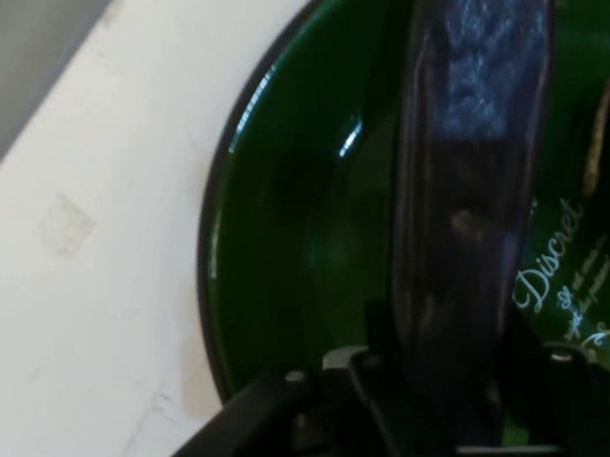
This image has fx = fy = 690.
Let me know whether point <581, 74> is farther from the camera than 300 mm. no
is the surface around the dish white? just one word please yes
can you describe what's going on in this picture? a dark gripper reaches in from the bottom edge, with a long, dark, shiny object in front of it. behind that is a glossy green dish with a dark rim and white lettering, sitting on a scuffed white surface. part of something brownish shows at the right edge.
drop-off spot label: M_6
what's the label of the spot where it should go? M_6
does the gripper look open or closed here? hard to tell from this view
